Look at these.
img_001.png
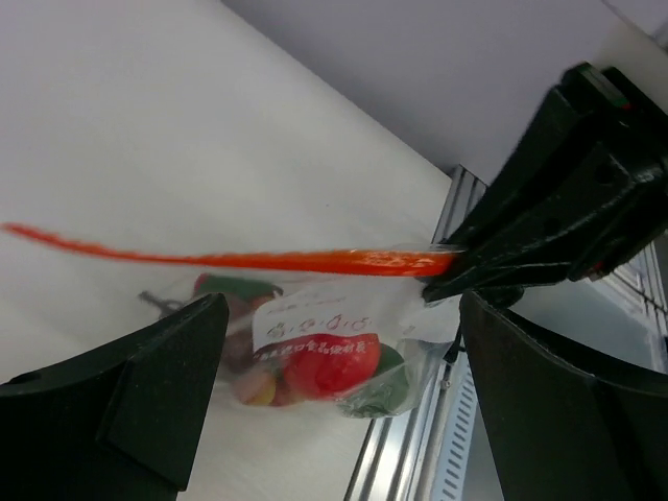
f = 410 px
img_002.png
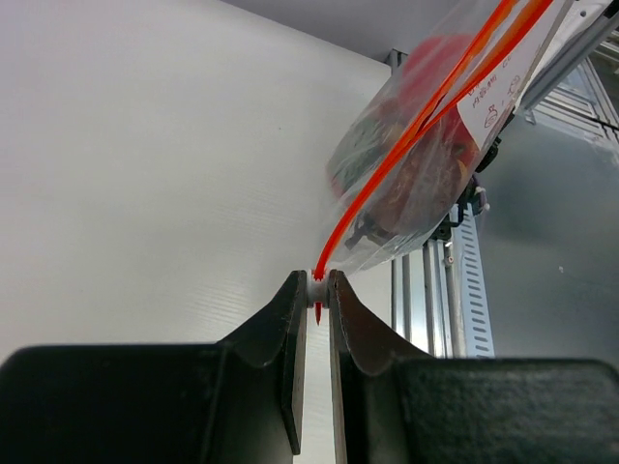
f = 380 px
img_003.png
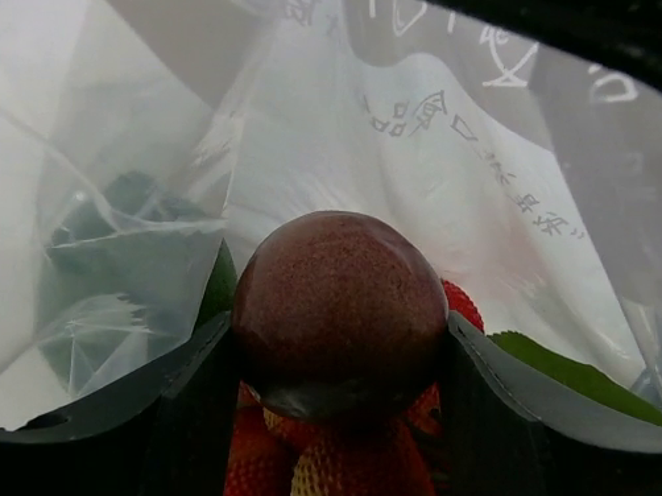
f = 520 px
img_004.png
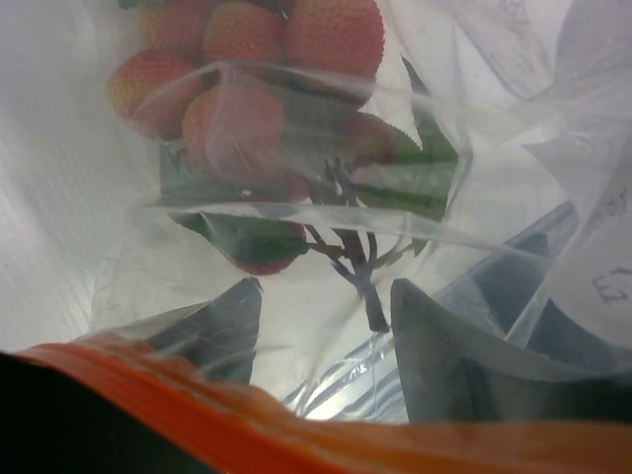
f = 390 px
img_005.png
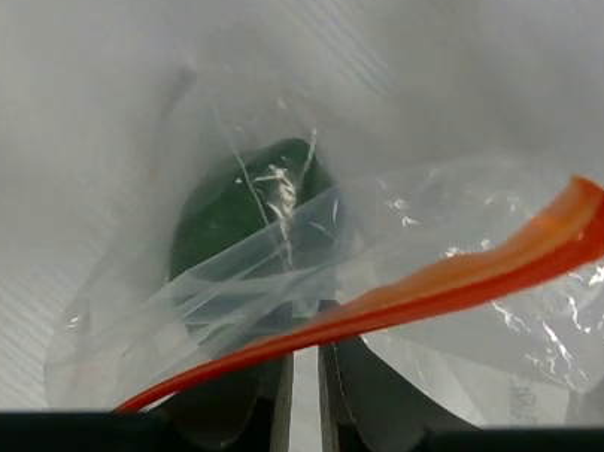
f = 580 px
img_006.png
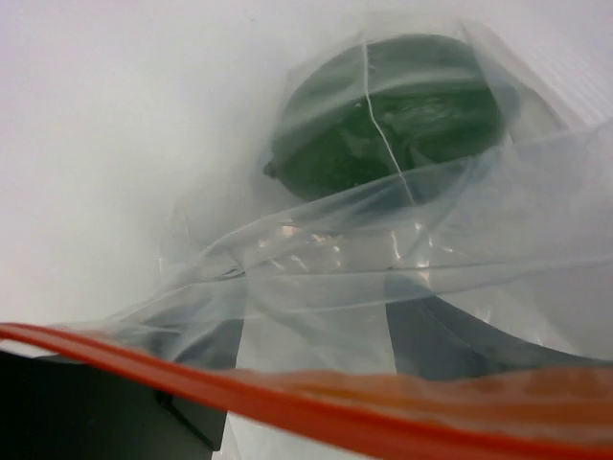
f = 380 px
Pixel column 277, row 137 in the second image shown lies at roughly 50.4 centimeters from the camera.
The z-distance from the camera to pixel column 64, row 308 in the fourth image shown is 18.5 centimeters.
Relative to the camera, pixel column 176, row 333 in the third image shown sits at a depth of 18.2 centimeters.
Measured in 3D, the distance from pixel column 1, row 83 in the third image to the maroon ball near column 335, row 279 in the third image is 18.1 centimeters.
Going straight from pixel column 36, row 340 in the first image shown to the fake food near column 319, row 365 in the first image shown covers 24.8 centimeters.
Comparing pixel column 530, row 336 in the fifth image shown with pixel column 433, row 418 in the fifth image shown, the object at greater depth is pixel column 530, row 336 in the fifth image shown.
